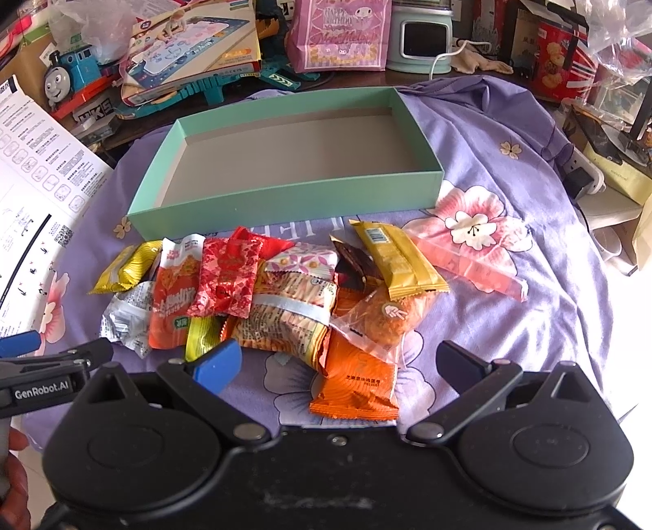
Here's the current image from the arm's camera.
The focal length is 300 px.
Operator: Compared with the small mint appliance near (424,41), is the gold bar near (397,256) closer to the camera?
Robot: Yes
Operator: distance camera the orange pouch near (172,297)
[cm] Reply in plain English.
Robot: The camera's distance to the orange pouch near (172,297) comes out to 26.9 cm.
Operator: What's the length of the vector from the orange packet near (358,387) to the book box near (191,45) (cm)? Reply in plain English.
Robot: The distance separating the orange packet near (358,387) and the book box near (191,45) is roughly 69.6 cm.
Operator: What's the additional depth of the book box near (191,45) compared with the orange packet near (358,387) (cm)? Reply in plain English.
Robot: The camera's distance to the book box near (191,45) is greater than its distance to the orange packet near (358,387) by 23.7 cm.
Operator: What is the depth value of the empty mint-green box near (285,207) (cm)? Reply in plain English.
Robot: Looking through the camera, the empty mint-green box near (285,207) is about 33.4 cm away.
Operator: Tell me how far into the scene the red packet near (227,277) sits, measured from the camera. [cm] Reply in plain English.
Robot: From the look of it, the red packet near (227,277) is 24.9 cm from the camera.
